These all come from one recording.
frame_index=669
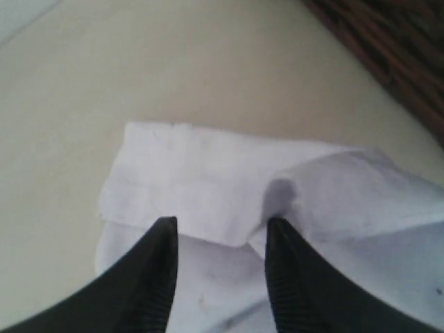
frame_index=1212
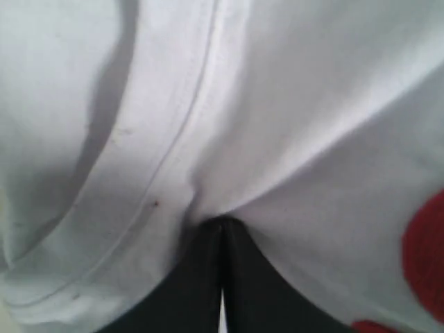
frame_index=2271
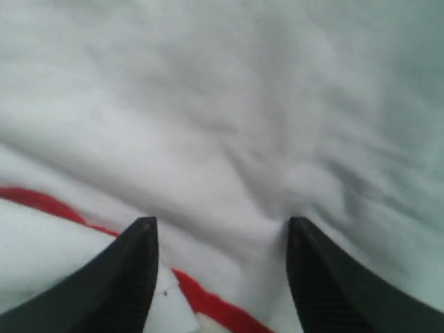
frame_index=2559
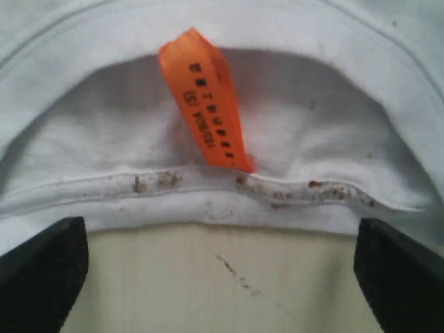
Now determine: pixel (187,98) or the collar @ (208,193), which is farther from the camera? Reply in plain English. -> Of pixel (187,98) and the collar @ (208,193), the camera is farther from the collar @ (208,193).
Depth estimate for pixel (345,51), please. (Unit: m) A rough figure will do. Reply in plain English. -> Measured from the camera, pixel (345,51) is 0.10 metres away.
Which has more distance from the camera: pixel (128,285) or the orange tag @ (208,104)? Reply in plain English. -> Comparing pixel (128,285) and the orange tag @ (208,104), the more distant object is pixel (128,285).
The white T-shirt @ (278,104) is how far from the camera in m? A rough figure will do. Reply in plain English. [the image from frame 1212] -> In camera coordinates, the white T-shirt @ (278,104) has a depth of 0.10 metres.
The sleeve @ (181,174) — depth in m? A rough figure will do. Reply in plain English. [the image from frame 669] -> In camera coordinates, the sleeve @ (181,174) has a depth of 0.18 metres.
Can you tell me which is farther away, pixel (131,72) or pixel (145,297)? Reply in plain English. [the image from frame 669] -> Of the two, pixel (131,72) and pixel (145,297), the farther is pixel (131,72).
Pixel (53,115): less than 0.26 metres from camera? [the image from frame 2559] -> yes
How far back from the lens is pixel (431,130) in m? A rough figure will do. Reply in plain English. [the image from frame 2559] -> The distance from the camera to pixel (431,130) is 0.12 metres.
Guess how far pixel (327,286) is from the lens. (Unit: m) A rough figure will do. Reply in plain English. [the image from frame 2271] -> By my estimate, pixel (327,286) is 0.08 metres from the camera.
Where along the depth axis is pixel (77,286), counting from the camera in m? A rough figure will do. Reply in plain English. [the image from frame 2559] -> The distance between the lens and pixel (77,286) is 0.11 metres.
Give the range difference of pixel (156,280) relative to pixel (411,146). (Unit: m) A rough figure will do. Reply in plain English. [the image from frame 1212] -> Relative to the camera, pixel (156,280) is deeper than pixel (411,146) by 0.03 metres.
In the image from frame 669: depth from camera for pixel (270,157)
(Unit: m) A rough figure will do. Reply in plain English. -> Seen from the camera, pixel (270,157) lies at a depth of 0.17 metres.
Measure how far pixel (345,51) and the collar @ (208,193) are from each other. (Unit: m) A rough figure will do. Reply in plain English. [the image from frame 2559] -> The estimated distance from the collar @ (208,193) to pixel (345,51) is 0.07 metres.
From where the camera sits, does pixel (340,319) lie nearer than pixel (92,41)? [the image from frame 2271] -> yes
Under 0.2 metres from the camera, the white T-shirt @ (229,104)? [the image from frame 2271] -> yes
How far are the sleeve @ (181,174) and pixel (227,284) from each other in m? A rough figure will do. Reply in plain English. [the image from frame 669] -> As the crow flies, the sleeve @ (181,174) to pixel (227,284) is 0.06 metres.
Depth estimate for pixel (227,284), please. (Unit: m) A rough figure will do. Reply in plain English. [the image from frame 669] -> Pixel (227,284) lies at roughly 0.15 metres from the camera.
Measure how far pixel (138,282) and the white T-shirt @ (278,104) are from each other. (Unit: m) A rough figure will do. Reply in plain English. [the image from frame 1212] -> The distance separating pixel (138,282) and the white T-shirt @ (278,104) is roughly 0.08 metres.
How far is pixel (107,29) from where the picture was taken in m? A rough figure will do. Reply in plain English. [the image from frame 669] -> The distance from the camera to pixel (107,29) is 0.25 metres.
